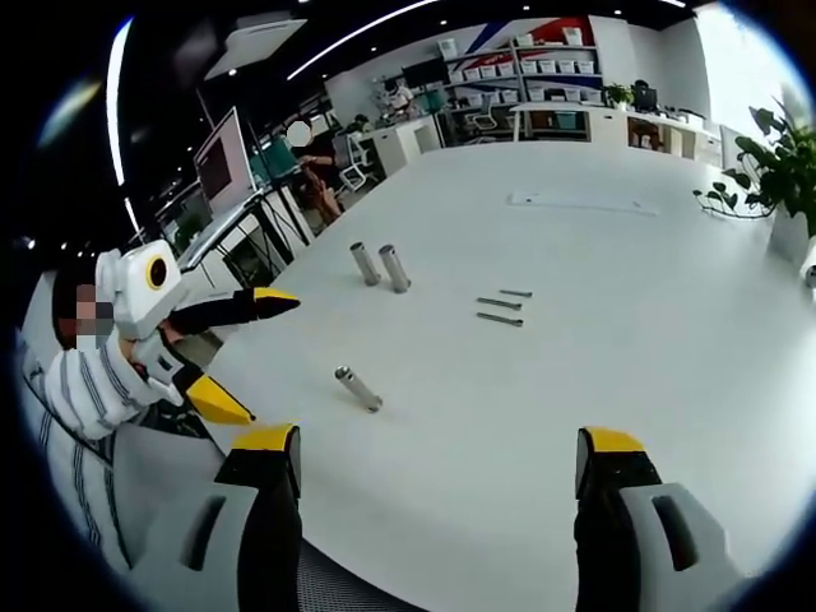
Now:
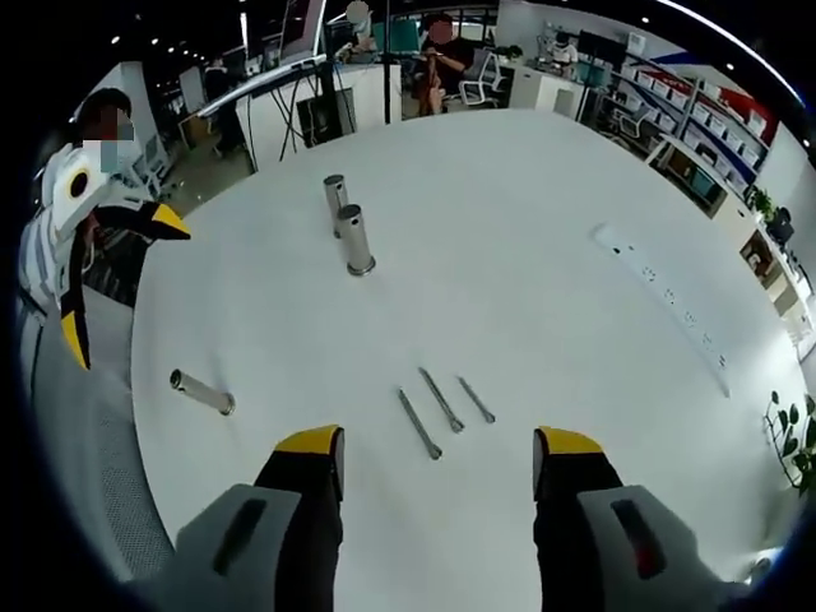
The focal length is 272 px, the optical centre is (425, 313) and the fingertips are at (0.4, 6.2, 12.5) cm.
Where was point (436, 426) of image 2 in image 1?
[507, 312]
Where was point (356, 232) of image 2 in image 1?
[394, 262]
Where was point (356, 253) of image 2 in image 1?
[397, 278]
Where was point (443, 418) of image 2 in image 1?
[507, 308]
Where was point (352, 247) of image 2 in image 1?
[394, 275]
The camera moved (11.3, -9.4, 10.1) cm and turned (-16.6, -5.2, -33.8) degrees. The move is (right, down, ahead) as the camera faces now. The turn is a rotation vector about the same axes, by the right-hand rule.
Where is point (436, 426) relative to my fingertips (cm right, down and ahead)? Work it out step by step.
In image 1: (507, 312)
Lens distortion: small
Without the rotation = (507, 312) rotated by (16.6, 5.2, 33.8) degrees = (544, 291)
Disparity in y = 291 − 426 = -135 px
Pixels from centre = 291 − 313 = -22 px
Depth = (focal length × move down − pixels from centre × move ahead) / disparity = (272 × (-9.4) − (-22) × 10.1) / (-135) = (-2556.8 − (-222.2)) / (-135) = -2334.6 / (-135) = 17.3 cm
Right of the camera ≈ 0.8 cm
Down from the camera ≈ 7.6 cm
From the fingertips = (right, down, depth) − fingertips = (0.8, 7.6, 17.3) − (0.4, 6.2, 12.5) = (0.4, 1.4, 4.8) cm
Between the fingers? no
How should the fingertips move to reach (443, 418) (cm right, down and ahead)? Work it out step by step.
In image 1: (507, 308)
Lens distortion: small
Without the rotation = (507, 308) rotated by (16.6, 5.2, 33.8) degrees = (547, 288)
Disparity in y = 288 − 418 = -130 px
Pixels from centre = 288 − 313 = -25 px
Depth = (focal length × move down − pixels from centre × move ahead) / disparity = (272 × (-9.4) − (-25) × 10.1) / (-130) = (-2556.8 − (-252.5)) / (-130) = -2304.3 / (-130) = 17.7 cm
Right of the camera ≈ 1.2 cm
Down from the camera ≈ 7.3 cm
From the fingertips = (right, down, depth) − fingertips = (1.2, 7.3, 17.7) − (0.4, 6.2, 12.5) = (0.8, 1.1, 5.2) cm
Between the fingers? no
